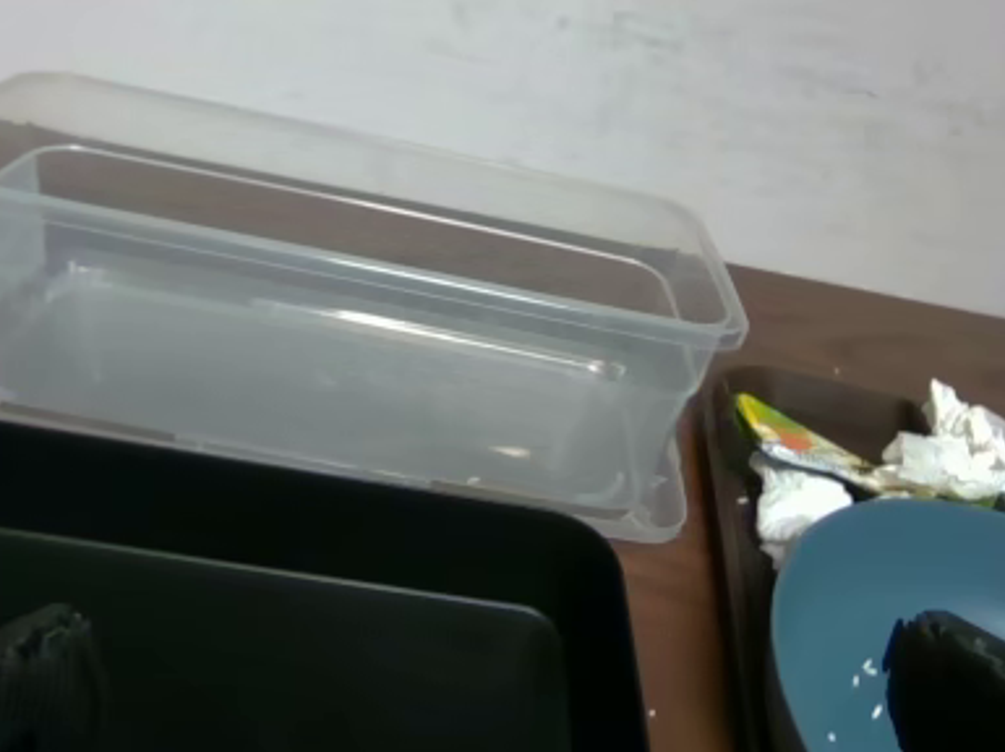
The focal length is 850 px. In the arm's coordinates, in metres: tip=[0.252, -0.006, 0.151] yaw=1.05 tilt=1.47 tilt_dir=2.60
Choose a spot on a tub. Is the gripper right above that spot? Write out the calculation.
Tub: pixel (309, 306)
Going straight down, the gripper lands: below the picture
Offset right in the picture ~ -0.052 m
Offset up in the picture ~ 0.211 m
Picture right, in the arm's axes = (cos(yaw), sin(yaw)) = (cos(1.05), sin(1.05)) = (0.498, 0.867)
Picture up, in the arm's axes = (-sin(yaw), cos(yaw)) = (-0.867, 0.498)
Move = offset right * picture right + offset up * picture up = -0.052 * (0.498, 0.867) + 0.211 * (-0.867, 0.498) = (-0.209, 0.060) m
Target = tip + move = (0.252, -0.006) + (-0.209, 0.060) = (0.043, 0.054) m
Length of the move = sqrt((-0.209)**2 + 0.060**2) = 0.217 m
Lined up (within 0.02 m)? 0.217 >= 0.02, so no
